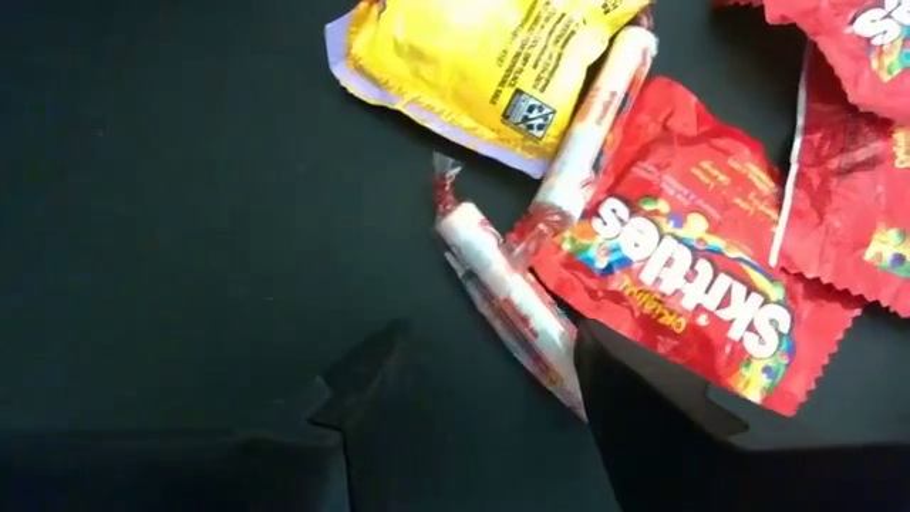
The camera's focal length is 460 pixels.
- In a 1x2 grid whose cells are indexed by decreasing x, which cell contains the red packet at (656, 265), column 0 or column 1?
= column 0
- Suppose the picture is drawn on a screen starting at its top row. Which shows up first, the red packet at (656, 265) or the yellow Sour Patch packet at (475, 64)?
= the yellow Sour Patch packet
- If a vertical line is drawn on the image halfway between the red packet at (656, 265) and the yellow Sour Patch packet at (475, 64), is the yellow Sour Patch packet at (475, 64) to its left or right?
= left
